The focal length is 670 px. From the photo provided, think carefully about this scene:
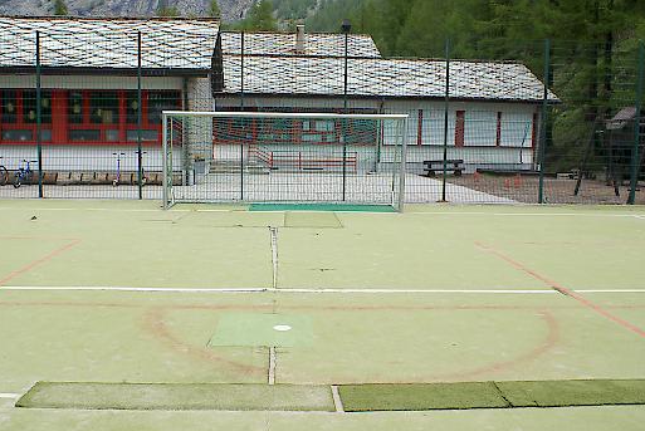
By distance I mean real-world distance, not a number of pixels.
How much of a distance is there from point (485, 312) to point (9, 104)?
1605 centimetres

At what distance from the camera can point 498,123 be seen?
25.2m

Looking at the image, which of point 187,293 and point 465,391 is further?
point 187,293

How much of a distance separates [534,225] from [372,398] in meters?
8.23

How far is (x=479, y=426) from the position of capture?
3.49 meters

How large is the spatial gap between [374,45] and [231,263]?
24.5 meters

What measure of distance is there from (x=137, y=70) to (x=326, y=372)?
13.3m

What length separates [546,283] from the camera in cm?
689

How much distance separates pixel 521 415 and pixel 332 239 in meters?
5.75

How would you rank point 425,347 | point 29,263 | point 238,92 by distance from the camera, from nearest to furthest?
point 425,347 < point 29,263 < point 238,92

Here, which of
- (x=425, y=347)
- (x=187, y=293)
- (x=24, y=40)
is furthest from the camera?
(x=24, y=40)

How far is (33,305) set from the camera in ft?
18.3

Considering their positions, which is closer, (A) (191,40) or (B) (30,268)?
(B) (30,268)

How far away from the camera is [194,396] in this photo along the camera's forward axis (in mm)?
3762

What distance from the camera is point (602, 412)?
12.2ft

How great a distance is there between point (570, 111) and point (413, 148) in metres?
7.01

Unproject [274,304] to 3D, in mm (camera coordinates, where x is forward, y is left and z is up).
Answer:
(5790, 417, -777)

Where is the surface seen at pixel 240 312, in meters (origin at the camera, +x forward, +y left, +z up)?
(5.53, 0.68, -0.81)

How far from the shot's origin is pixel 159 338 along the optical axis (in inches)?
188

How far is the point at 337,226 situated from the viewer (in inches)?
413

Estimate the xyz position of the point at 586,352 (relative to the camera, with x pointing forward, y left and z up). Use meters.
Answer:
(4.75, -1.85, -0.96)

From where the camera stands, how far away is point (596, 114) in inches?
892
